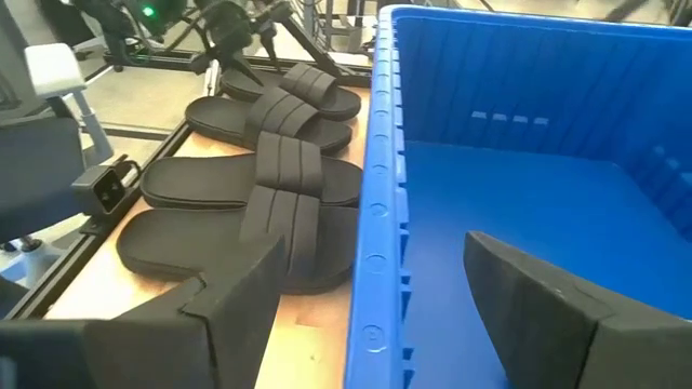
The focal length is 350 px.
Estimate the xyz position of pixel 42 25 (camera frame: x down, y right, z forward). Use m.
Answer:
(-1.289, -2.322, 2.665)

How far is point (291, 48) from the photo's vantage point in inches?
31.69

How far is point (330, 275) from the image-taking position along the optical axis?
35.1 centimetres

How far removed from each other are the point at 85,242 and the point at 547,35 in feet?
2.042

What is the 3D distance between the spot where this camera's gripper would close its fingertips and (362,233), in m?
0.048

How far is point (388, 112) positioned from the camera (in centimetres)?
24.3

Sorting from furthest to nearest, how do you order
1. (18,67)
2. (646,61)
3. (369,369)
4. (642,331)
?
(18,67) → (646,61) → (369,369) → (642,331)

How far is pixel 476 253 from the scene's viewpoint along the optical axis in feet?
0.327

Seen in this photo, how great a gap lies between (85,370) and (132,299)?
0.376 m

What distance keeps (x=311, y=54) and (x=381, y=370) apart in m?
0.692

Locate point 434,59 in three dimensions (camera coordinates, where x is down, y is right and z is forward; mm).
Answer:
(-189, 126, 494)

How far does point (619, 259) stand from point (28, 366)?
1.684ft

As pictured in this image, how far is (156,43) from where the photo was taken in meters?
0.768

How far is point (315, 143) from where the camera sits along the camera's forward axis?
0.518 metres

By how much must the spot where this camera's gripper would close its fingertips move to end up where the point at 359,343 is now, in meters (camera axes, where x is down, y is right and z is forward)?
(0.033, -0.006, 0.010)

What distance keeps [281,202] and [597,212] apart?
0.416 metres

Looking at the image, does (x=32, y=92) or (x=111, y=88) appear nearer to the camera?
(x=32, y=92)

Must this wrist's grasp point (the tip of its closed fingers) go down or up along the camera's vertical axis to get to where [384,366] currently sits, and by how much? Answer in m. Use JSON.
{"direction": "down", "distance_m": 0.038}

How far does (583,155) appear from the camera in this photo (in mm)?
554

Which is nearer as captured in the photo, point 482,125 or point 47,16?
point 482,125

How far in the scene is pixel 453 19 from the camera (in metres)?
0.461

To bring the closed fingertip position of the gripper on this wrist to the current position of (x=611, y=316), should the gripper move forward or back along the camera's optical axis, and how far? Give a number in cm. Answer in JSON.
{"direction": "back", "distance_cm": 5.0}

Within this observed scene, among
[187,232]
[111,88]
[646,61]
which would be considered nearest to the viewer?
[187,232]

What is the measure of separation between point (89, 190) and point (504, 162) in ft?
1.820

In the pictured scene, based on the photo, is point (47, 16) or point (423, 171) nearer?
point (423, 171)

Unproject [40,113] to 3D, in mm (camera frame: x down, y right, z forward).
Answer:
(-251, -965, 1097)

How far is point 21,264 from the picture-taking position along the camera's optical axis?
44.23 inches
